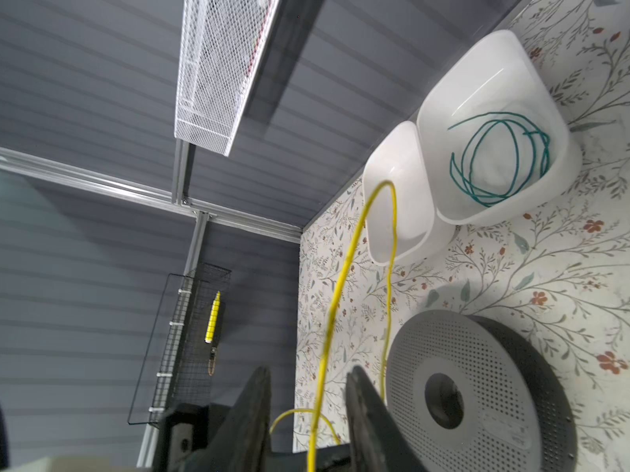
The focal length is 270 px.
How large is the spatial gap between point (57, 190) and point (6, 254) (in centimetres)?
19.9

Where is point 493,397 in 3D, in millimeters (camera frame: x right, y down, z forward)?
(184, 155, 280)

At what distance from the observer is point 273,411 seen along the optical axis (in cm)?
81.7

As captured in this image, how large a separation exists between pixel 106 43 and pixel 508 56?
2.237 ft

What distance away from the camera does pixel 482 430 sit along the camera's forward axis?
0.283 metres

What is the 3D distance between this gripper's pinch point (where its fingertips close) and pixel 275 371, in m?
0.860

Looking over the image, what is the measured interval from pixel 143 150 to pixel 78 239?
30.6 centimetres

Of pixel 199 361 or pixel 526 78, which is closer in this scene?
pixel 526 78

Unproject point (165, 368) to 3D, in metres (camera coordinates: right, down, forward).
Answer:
(-0.405, 0.335, 0.715)

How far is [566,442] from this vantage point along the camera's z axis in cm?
26.4

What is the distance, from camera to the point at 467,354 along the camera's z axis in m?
0.311

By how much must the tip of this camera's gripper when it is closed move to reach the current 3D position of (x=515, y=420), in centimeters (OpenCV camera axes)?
(19.4, 11.6, 16.4)

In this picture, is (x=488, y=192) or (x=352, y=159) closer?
(x=488, y=192)

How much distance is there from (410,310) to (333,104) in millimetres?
440

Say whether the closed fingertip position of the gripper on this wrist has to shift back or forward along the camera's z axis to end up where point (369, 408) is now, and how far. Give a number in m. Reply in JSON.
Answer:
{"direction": "back", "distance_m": 0.023}

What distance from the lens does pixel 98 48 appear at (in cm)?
48.7

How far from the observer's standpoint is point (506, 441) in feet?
0.864

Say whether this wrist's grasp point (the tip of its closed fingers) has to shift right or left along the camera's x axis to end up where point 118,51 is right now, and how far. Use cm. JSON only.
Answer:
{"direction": "left", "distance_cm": 37.3}

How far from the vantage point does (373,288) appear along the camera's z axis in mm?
587

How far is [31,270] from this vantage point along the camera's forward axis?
0.670 m

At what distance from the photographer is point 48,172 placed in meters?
0.754

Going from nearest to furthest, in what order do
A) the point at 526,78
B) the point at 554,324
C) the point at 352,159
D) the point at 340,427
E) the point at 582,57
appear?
the point at 554,324 < the point at 582,57 < the point at 526,78 < the point at 340,427 < the point at 352,159

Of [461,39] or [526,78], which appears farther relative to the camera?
[461,39]

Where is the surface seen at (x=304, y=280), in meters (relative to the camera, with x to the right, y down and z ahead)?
(-0.039, 0.142, 0.918)

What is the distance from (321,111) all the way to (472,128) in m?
0.319

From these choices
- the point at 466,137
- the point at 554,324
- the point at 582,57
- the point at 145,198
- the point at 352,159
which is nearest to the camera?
the point at 554,324

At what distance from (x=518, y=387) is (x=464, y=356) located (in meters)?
0.057
